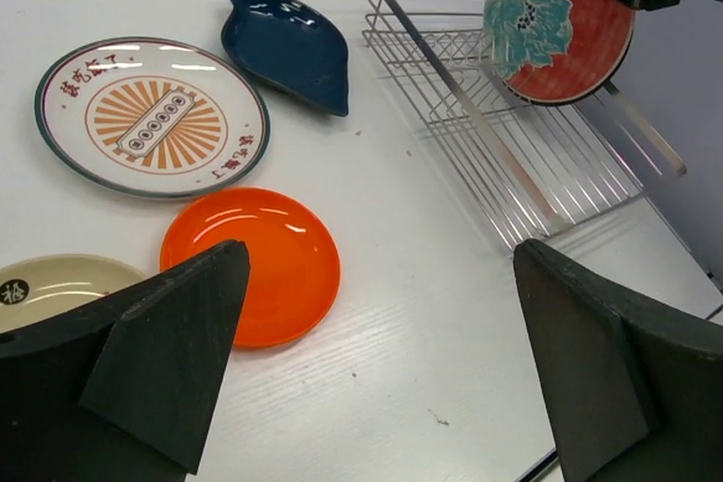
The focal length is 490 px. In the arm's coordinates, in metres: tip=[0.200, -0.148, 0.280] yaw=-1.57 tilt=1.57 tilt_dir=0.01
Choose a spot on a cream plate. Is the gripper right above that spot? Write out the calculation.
Cream plate: pixel (150, 117)
Where the gripper would land: (237, 436)
Gap right in the picture ≈ -0.139 m
Gap up in the picture ≈ 0.266 m
Picture right, in the arm's axes = (cos(yaw), sin(yaw)) = (cos(-1.57), sin(-1.57)) = (0.001, -1.000)
Picture up, in the arm's axes = (-sin(yaw), cos(yaw)) = (1.000, 0.001)
Move = gap right × picture right + gap up × picture up = -0.139 × (0.001, -1.000) + 0.266 × (1.000, 0.001) = (0.266, 0.139) m
Target = tip + move = (0.200, -0.148) + (0.266, 0.139) = (0.466, -0.009) m
Length of the move = √(0.266² + 0.139²) = 0.300 m
Lined up (within 0.02 m)? 0.300 ≥ 0.02, so no
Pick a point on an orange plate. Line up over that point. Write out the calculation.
Orange plate: pixel (295, 271)
Where the gripper would land: (237, 436)
Gap right in the picture ≈ 0.023 m
Gap up in the picture ≈ 0.136 m
Picture right, in the arm's axes = (cos(yaw), sin(yaw)) = (cos(-1.57), sin(-1.57)) = (0.001, -1.000)
Picture up, in the arm's axes = (-sin(yaw), cos(yaw)) = (1.000, 0.001)
Move = gap right × picture right + gap up × picture up = 0.023 × (0.001, -1.000) + 0.136 × (1.000, 0.001) = (0.136, -0.023) m
Target = tip + move = (0.200, -0.148) + (0.136, -0.023) = (0.336, -0.171) m
Length of the move = √(0.136² + (-0.023)²) = 0.138 m
Lined up before the move (within 0.02 m)? 0.138 ≥ 0.02, so no
